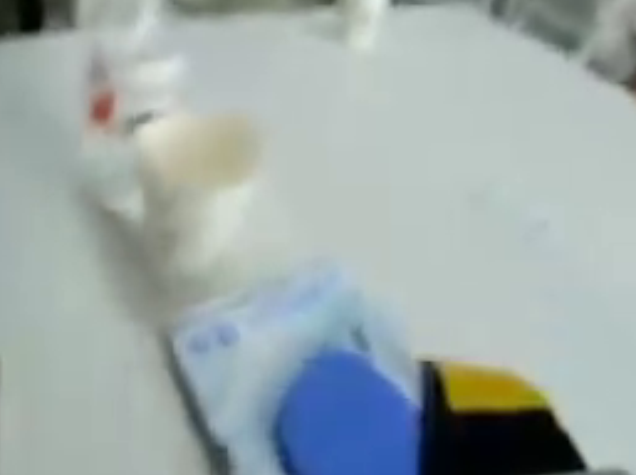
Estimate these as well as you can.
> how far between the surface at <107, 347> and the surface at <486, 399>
From the surface at <107, 347> to the surface at <486, 399> it is 20.7 cm.
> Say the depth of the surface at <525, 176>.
The surface at <525, 176> is at a depth of 48.4 cm.
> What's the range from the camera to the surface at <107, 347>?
The photo places the surface at <107, 347> at a depth of 25.2 cm.
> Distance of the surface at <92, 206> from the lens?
The surface at <92, 206> sits 33.0 cm from the camera.
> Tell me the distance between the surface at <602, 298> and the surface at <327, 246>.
In the real scene, the surface at <602, 298> and the surface at <327, 246> are separated by 22.2 cm, point to point.
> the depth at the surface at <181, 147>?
The surface at <181, 147> has a depth from the camera of 28.4 cm.
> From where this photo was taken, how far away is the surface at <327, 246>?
Along the camera's viewing axis, the surface at <327, 246> is 35.5 cm out.
